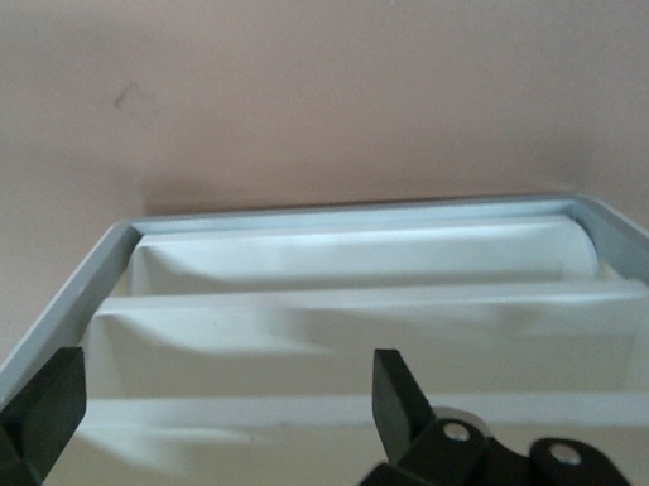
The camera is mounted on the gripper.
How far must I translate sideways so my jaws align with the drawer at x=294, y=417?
0.022 meters to the right, approximately.
